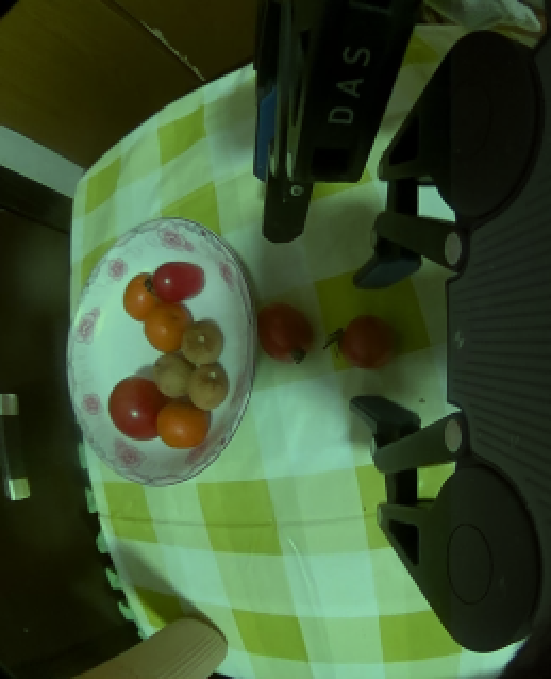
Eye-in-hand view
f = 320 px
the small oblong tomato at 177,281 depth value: 187 mm
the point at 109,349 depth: 234 mm
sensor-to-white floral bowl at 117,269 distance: 225 mm
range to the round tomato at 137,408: 177 mm
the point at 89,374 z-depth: 228 mm
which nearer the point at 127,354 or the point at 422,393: the point at 422,393
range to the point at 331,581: 157 mm
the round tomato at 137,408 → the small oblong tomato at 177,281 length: 82 mm
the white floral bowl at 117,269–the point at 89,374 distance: 90 mm
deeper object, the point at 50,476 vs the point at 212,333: the point at 50,476
